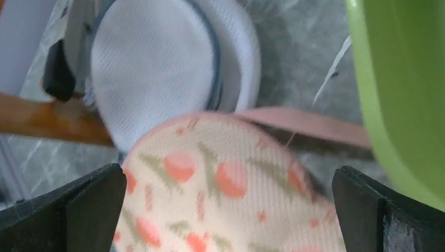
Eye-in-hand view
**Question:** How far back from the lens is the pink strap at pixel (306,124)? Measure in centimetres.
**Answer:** 24.3

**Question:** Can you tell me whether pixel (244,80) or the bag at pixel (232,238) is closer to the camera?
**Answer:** bag at pixel (232,238)

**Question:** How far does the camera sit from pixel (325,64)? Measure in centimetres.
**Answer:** 26.1

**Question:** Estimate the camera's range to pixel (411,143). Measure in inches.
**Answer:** 6.1

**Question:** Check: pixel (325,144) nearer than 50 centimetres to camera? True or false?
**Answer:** True.

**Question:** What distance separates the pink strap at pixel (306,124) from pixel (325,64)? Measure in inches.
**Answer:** 2.0

